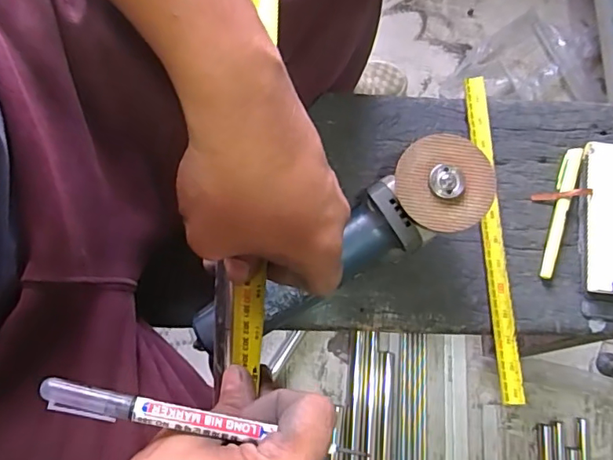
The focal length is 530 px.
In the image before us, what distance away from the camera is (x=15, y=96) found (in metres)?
0.324

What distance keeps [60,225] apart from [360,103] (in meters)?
0.345

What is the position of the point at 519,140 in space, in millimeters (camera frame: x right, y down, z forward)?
(223, -94, 571)

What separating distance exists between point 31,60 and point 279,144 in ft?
0.674

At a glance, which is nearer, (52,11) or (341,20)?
(52,11)

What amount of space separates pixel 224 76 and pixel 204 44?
16 mm

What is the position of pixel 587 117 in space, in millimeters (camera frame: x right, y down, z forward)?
(295, -119, 578)

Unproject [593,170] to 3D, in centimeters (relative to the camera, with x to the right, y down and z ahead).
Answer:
(28.7, -5.9, 55.0)

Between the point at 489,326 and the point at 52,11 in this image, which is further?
the point at 489,326

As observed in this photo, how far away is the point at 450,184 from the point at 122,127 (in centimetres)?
27.2

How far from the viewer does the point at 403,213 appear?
1.560ft

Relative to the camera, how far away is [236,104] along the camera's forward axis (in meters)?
0.236

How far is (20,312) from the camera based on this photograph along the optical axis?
1.044ft

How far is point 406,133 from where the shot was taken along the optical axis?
56.6 centimetres

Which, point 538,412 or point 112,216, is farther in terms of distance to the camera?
point 538,412

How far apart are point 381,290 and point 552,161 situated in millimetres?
228

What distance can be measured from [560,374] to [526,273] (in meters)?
0.459

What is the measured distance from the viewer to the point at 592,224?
549 millimetres

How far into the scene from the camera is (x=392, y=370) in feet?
2.951

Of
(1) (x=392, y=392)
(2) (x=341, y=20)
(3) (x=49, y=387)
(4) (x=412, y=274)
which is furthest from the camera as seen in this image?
(1) (x=392, y=392)

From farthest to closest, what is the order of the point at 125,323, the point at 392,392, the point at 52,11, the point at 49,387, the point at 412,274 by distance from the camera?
the point at 392,392 → the point at 412,274 → the point at 125,323 → the point at 52,11 → the point at 49,387

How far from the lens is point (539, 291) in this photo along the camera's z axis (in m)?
0.544

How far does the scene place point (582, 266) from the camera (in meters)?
0.549
